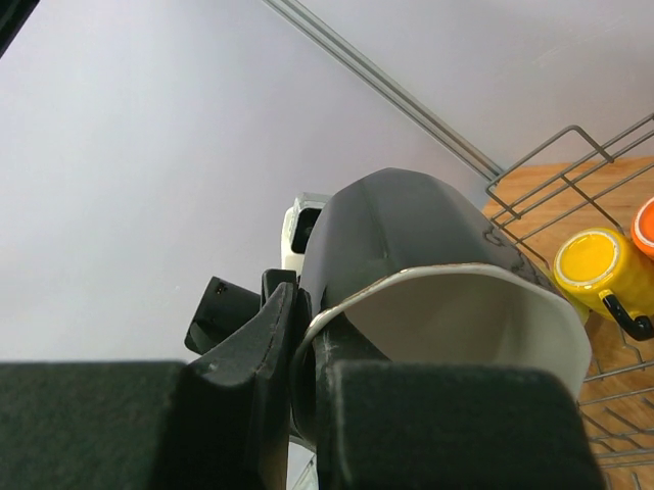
How far off is point (320, 198) from whoever took this picture? Answer in inches.
11.5 inches
Estimate the distance between the camera and point (29, 452). Answer in inches.
1.2 inches
Give me the depth of point (426, 68). Answer in inches.
29.3 inches
